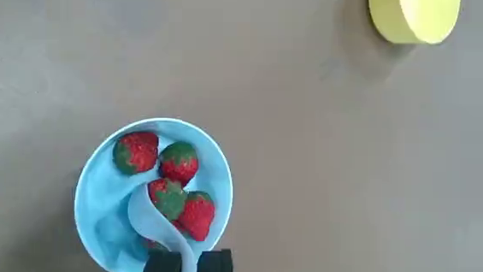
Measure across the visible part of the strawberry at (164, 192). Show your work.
Actual size ≈ 3.1 cm
Opposite edges: (153, 181), (181, 209)
Size in the image = √((181 − 153)² + (209 − 181)²) = 40 px
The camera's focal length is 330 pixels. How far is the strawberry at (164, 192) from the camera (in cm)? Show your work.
Depth = focal length × actual size / size in the image = 330 × 3.1 / 40 = 25.6 cm
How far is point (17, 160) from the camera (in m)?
0.235
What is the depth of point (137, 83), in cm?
27.0
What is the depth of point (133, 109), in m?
0.271
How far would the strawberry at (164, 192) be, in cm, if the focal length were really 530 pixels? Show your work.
Depth = focal length × actual size / size in the image = 530 × 3.1 / 40 = 41.1 cm
